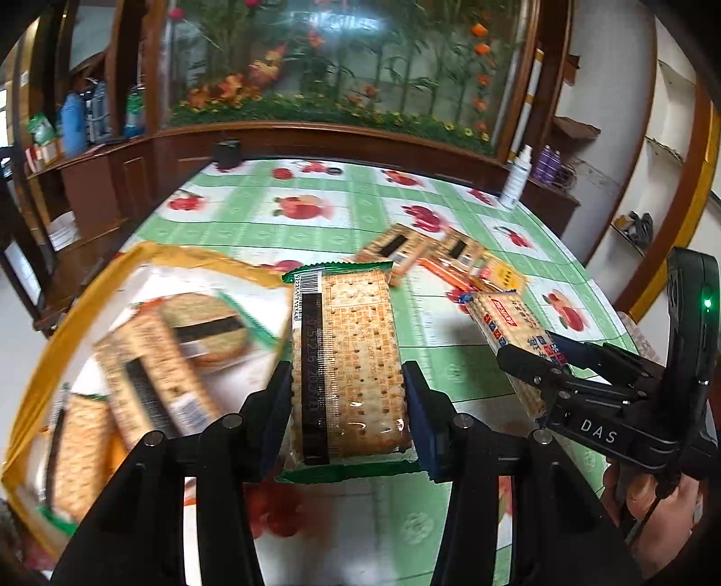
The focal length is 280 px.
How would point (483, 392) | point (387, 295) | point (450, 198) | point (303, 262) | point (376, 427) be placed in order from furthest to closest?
point (450, 198), point (303, 262), point (483, 392), point (387, 295), point (376, 427)

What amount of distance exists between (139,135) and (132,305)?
1331 millimetres

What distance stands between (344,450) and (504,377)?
0.207 meters

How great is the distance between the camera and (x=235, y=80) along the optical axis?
0.877m

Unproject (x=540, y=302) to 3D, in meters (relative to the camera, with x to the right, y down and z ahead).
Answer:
(0.277, 0.010, 0.326)

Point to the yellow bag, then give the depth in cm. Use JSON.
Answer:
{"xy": [502, 273], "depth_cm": 32.4}

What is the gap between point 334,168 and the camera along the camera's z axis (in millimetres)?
557

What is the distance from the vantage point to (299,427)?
96 millimetres

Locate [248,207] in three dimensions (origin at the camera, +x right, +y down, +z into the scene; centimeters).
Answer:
(-15.0, -13.5, 39.2)

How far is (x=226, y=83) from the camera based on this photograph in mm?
881

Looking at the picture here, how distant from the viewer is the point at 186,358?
0.136m

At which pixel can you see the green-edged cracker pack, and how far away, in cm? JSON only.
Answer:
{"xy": [347, 360], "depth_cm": 11.1}

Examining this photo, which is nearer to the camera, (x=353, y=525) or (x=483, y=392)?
(x=353, y=525)

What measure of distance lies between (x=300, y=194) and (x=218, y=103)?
99.6cm

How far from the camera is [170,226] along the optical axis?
0.332 m

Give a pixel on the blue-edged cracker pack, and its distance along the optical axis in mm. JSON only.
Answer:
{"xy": [508, 329], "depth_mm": 175}

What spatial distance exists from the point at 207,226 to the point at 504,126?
1.511 meters

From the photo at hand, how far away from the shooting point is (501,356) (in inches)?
6.36

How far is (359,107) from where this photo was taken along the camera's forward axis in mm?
1070

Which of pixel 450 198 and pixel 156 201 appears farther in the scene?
pixel 156 201
